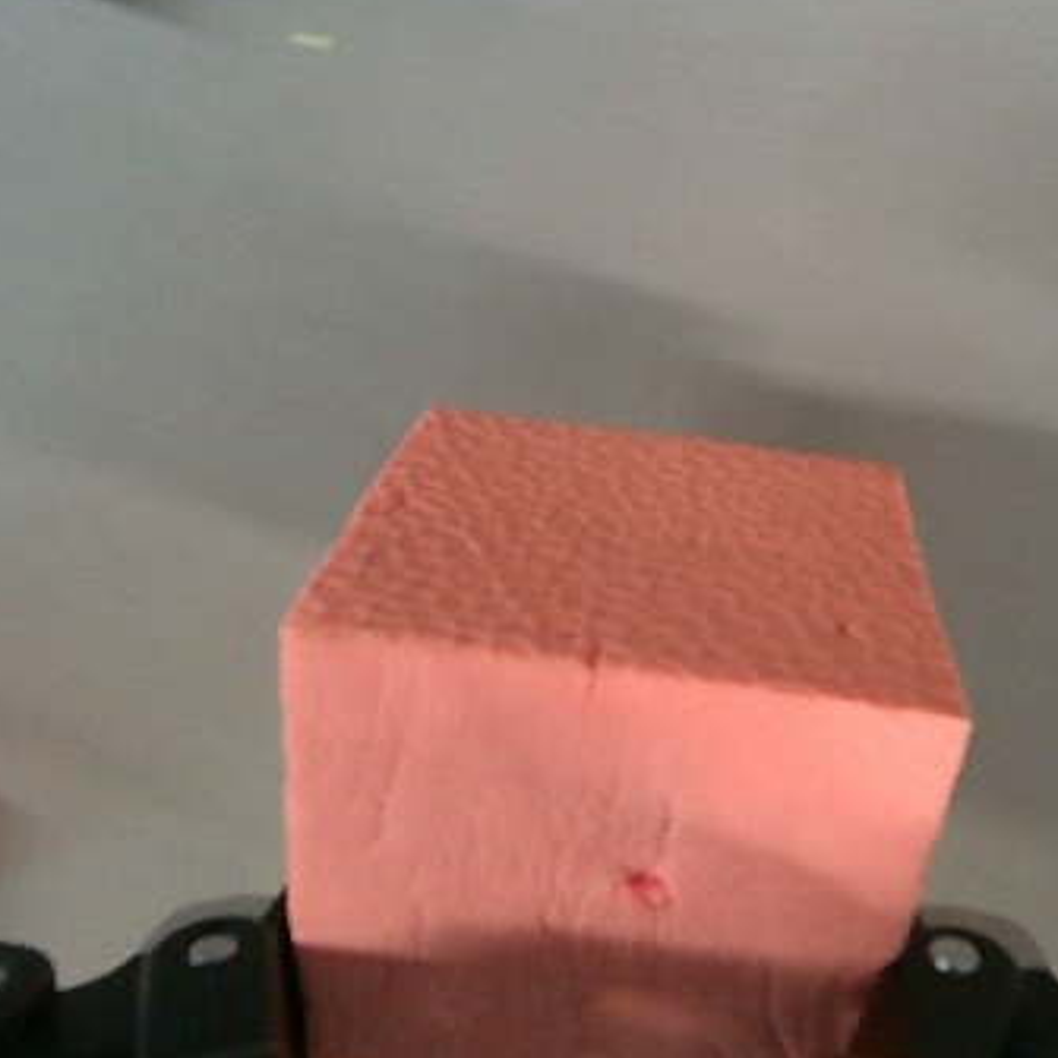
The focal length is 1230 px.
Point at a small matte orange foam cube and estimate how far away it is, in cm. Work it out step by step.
Pixel: (630, 718)
Edges: (288, 789), (949, 789)
Size in pixels = 949 − 288 = 661 px
True size ≈ 5.8 cm
Distance from the camera = focal length × true size / size in pixels = 1230 × 5.8 / 661 = 10.8 cm
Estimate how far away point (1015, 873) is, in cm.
23.5
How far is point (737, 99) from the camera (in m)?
0.20
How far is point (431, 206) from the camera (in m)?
0.22
